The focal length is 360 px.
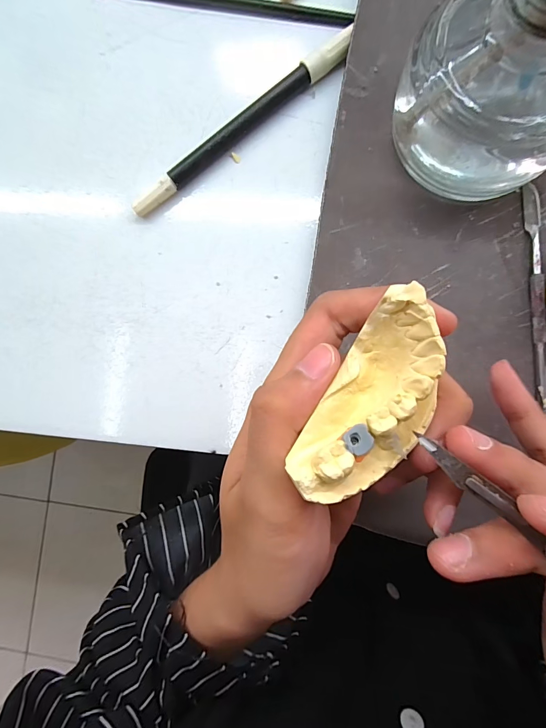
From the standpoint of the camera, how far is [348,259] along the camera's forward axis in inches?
6.88

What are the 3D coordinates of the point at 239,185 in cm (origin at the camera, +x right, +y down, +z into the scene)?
(-1.7, -9.2, 18.7)

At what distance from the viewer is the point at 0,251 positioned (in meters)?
0.196

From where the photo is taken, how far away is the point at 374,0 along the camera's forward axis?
16.9 cm

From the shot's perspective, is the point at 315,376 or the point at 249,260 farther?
the point at 249,260

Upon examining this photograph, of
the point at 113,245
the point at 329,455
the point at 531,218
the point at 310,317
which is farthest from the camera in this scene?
the point at 113,245

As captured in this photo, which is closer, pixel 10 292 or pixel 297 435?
pixel 297 435

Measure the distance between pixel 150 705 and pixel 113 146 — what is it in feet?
0.979

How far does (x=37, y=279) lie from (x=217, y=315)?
3.93 inches

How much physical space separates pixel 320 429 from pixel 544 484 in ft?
0.215

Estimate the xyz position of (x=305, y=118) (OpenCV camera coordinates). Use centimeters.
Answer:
(1.7, -12.5, 18.5)

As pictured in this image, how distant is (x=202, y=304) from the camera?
18.5 centimetres

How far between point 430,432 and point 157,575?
185 mm

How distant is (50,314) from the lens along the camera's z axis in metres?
0.193

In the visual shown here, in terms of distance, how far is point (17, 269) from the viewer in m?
0.195

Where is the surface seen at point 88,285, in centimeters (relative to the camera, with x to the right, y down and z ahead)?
(-9.7, -4.1, 19.1)

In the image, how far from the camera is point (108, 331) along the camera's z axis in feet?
0.618

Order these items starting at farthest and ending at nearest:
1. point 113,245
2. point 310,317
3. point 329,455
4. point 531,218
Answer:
point 113,245 → point 531,218 → point 310,317 → point 329,455

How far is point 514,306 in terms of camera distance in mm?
167

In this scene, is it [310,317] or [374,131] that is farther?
[374,131]

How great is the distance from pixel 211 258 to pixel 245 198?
0.035m

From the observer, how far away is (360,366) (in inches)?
4.39

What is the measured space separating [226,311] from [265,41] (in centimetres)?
14.1
